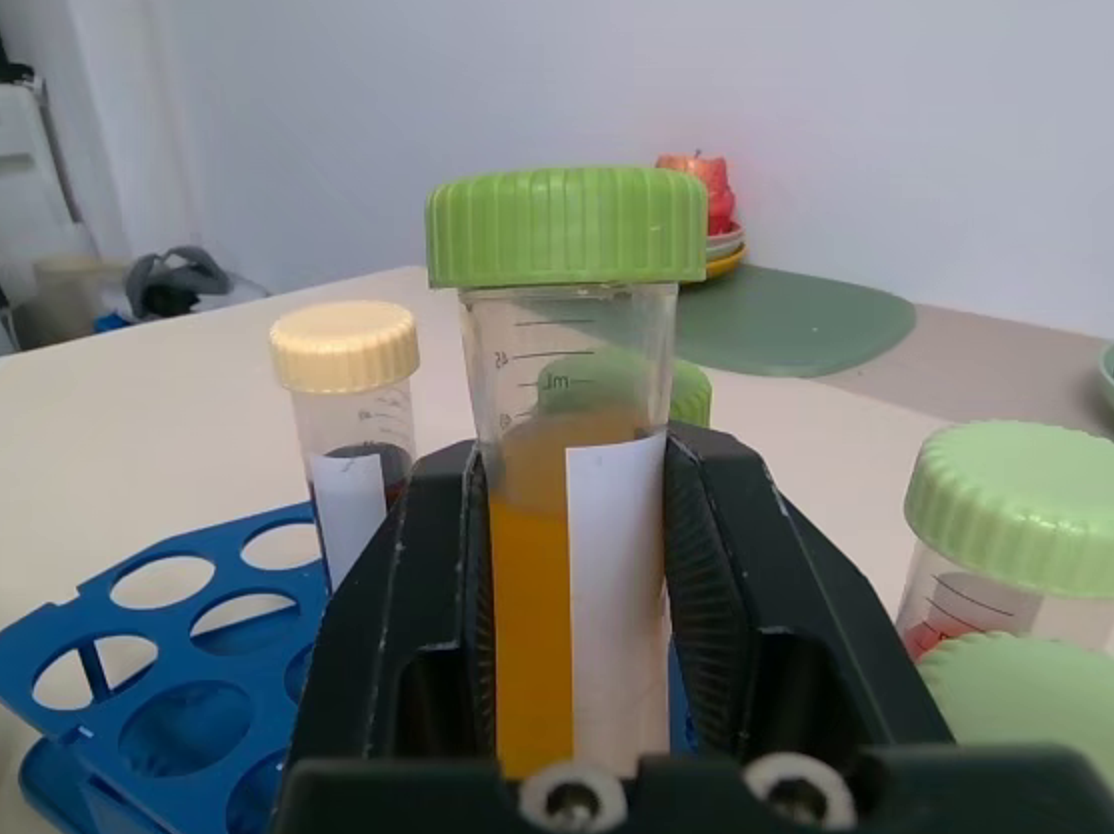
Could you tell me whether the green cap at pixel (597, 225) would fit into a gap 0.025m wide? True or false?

true

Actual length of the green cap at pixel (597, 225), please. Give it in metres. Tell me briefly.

Best guess, 0.030m.

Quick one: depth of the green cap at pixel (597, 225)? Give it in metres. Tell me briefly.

Close to 0.076m.

